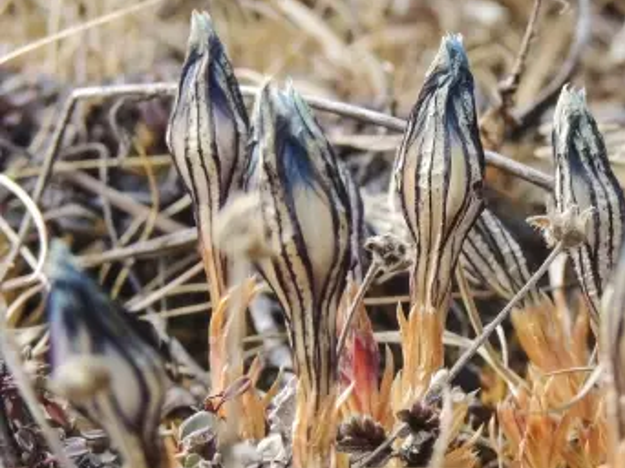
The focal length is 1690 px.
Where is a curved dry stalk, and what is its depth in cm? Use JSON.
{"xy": [501, 317], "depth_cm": 11.0}
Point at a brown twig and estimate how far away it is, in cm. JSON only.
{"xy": [567, 63], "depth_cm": 17.4}
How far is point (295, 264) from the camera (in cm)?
10.2
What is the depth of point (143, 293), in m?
0.151
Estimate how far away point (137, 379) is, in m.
0.091
